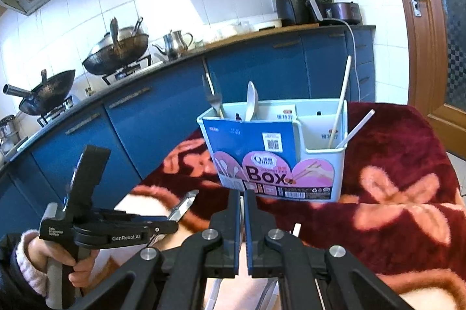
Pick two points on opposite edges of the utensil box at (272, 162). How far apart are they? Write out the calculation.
Actual size ~ 13.1 cm
Opposite edges: (271, 100), (273, 197)
Apparent size = sqrt((273 - 271)**2 + (197 - 100)**2) = 97 px
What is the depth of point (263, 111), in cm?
27.3
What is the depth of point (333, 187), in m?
0.222
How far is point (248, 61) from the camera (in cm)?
71.6
